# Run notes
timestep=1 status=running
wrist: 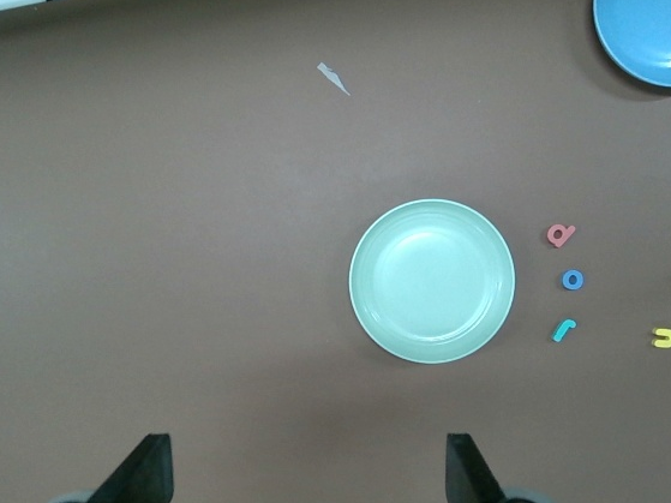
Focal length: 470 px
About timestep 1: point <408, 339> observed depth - 57.1 centimeters.
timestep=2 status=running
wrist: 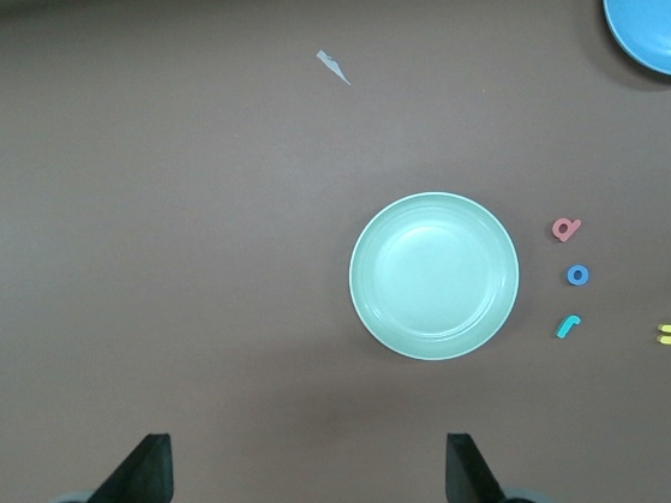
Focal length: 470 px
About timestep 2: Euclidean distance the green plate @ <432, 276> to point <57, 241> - 47.0 centimeters.
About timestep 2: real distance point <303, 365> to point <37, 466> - 37.6 centimeters.
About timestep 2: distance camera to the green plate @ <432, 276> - 56.0 centimeters.
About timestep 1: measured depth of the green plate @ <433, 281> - 57.2 centimeters.
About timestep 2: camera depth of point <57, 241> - 58.5 centimeters.
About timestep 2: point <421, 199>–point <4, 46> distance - 54.3 centimeters.
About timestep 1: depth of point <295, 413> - 58.8 centimeters.
